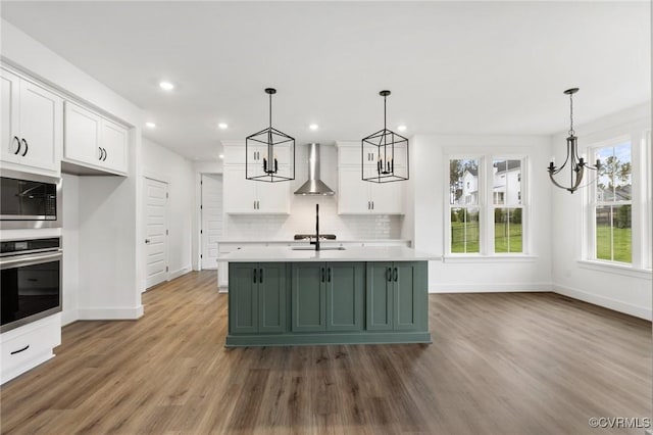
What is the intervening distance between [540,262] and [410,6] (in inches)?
203

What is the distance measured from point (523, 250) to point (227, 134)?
5.60 meters

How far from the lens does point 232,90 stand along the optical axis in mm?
3641

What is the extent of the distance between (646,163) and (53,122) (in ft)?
22.0

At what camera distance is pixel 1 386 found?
2412 millimetres

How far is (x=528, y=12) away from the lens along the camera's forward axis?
2291 mm

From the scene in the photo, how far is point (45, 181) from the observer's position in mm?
2752

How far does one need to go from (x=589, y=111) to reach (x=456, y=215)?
2.32 m

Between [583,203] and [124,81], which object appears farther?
[583,203]

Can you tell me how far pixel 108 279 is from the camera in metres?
4.00

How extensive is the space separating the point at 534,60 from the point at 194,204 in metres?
7.08

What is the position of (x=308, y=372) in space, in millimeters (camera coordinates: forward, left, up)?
(2658, 148, -1285)

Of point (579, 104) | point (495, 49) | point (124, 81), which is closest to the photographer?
point (495, 49)

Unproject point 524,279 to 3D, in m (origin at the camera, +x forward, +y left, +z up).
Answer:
(5.61, -3.48, -1.08)

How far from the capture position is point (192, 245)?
25.3ft

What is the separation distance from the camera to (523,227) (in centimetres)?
569

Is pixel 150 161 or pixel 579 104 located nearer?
pixel 579 104

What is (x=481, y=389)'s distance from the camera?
7.78 ft

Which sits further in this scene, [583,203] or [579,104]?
[583,203]

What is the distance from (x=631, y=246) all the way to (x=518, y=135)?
7.71 feet

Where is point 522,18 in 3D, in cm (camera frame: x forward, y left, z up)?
(236, -145, 146)

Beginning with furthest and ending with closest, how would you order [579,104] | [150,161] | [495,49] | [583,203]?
[150,161]
[583,203]
[579,104]
[495,49]

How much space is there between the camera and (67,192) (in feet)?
12.5
